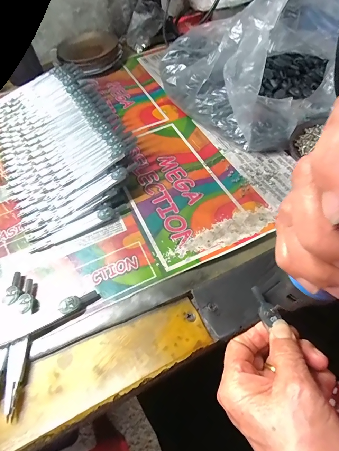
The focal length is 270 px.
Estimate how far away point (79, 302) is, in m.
0.244
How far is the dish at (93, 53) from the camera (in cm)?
52.5
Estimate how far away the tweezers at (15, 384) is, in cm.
21.8
